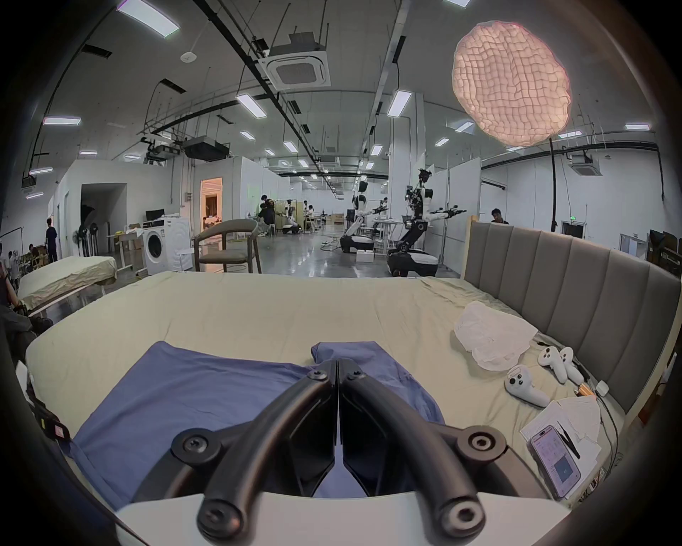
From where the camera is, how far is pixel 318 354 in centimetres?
39.6

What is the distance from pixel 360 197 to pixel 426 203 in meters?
1.835

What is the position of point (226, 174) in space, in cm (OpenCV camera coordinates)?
(-427.1, -369.6, 613.3)

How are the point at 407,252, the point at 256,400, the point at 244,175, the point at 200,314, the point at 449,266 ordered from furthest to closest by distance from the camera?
the point at 244,175 → the point at 449,266 → the point at 407,252 → the point at 200,314 → the point at 256,400

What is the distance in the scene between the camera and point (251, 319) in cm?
59.0

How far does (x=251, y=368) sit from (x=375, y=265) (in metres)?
3.140

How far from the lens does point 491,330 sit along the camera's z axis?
0.430m

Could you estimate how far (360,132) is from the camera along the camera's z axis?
6898 millimetres

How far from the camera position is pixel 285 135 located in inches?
250.15

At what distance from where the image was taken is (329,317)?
640 mm

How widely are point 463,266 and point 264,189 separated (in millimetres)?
7848

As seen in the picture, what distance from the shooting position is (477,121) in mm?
883

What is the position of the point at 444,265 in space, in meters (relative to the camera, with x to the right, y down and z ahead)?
(1.832, -0.152, 3.278)

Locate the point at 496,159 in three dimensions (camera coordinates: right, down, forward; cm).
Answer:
(628.3, -462.6, 571.7)

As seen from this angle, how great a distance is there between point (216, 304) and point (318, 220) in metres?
7.194

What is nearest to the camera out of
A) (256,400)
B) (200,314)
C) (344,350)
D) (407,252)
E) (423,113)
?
(256,400)

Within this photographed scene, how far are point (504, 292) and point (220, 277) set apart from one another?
4.584 feet

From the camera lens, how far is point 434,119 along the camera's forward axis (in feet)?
17.477

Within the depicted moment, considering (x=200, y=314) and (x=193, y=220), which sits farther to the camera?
(x=193, y=220)

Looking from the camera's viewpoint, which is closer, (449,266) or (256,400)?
(256,400)

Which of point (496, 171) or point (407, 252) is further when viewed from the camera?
point (496, 171)

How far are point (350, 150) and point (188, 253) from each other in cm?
769.6

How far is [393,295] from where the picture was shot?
0.828 meters
